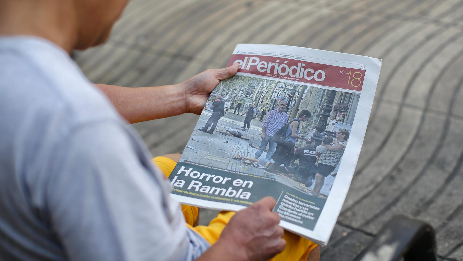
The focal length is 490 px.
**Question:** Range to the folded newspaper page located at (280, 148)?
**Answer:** 880 mm

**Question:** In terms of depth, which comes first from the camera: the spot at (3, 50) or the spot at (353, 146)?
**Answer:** The spot at (3, 50)

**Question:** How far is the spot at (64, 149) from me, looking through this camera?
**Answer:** 530 mm

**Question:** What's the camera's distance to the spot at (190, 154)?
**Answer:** 895 mm

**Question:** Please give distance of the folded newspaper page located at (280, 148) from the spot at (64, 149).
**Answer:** 440 mm

